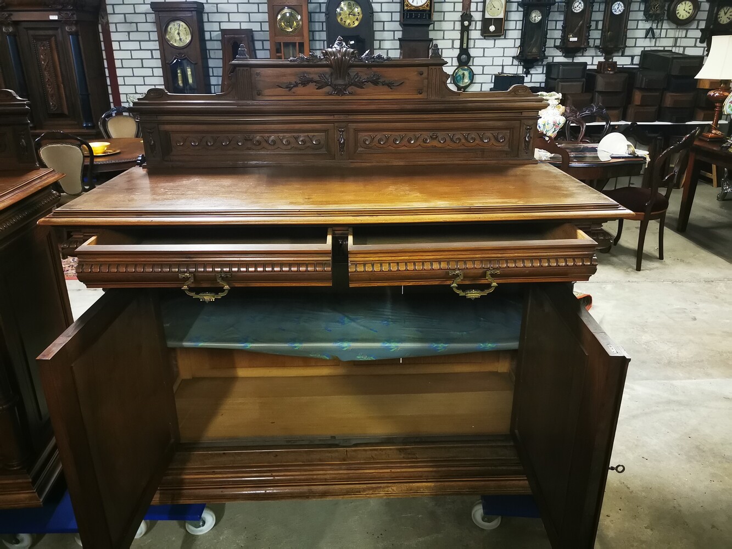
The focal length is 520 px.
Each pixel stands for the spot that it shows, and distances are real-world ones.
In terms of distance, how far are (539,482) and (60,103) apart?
6.09 meters

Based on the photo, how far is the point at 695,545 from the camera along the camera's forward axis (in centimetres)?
153

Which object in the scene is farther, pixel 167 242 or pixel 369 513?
pixel 369 513

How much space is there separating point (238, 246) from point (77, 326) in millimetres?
366

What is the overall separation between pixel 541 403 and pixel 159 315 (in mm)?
1132

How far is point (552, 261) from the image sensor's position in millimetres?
1175

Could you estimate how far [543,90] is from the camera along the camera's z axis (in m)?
5.77

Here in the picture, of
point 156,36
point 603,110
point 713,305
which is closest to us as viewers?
point 713,305

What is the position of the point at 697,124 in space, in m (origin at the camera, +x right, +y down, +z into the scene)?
(3.65, -1.66, 5.77)

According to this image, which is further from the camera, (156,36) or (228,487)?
(156,36)

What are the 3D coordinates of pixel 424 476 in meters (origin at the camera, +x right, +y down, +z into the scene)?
(0.18, 0.61, 1.59)

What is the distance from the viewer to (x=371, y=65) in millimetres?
1581

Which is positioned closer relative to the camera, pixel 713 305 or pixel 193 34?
pixel 713 305

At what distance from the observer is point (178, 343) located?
1.63 m

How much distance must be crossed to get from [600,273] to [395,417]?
92.8 inches

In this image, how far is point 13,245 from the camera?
1426 mm

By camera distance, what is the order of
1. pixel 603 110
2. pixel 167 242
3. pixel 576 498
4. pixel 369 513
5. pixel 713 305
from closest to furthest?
pixel 576 498 < pixel 167 242 < pixel 369 513 < pixel 713 305 < pixel 603 110

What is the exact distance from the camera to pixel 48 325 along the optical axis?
5.41ft

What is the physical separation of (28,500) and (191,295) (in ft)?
2.76

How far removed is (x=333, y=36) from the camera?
17.6 feet

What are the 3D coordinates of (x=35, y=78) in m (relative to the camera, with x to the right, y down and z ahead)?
(-3.45, -2.05, 5.46)

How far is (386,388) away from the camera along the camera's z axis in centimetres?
188

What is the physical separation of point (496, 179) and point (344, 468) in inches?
38.5
